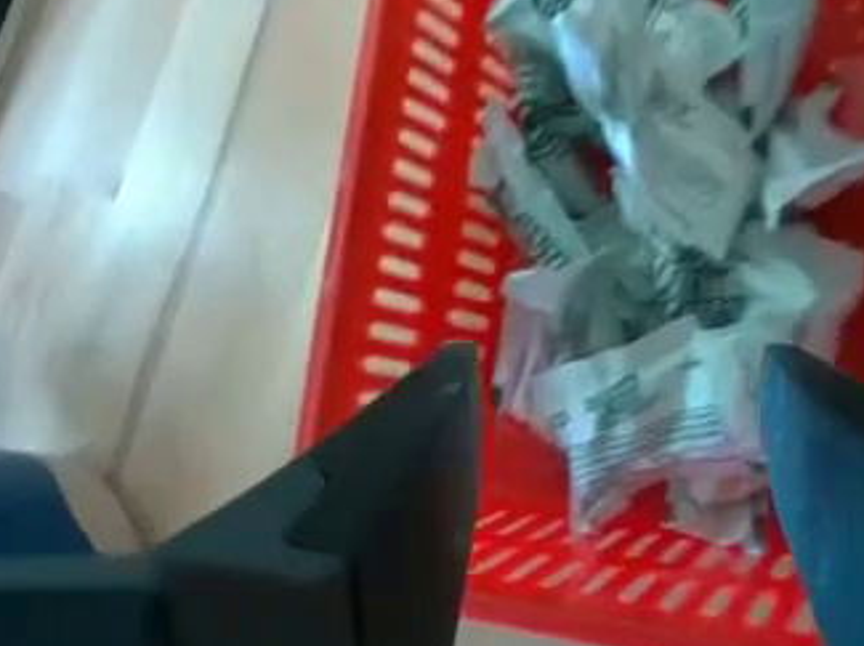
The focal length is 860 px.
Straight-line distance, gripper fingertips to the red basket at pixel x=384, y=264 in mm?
88 mm
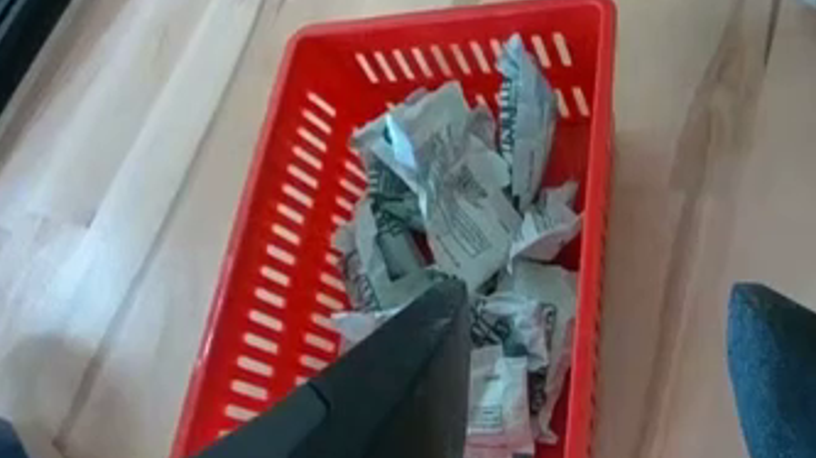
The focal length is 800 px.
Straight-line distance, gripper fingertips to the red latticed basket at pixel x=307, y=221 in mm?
170 mm
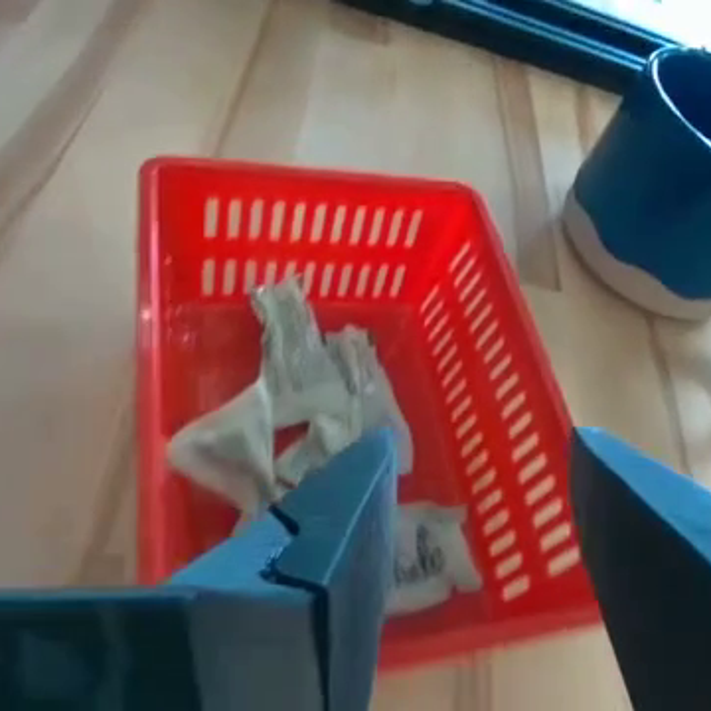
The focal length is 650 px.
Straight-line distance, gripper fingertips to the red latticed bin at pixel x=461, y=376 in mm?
119 mm
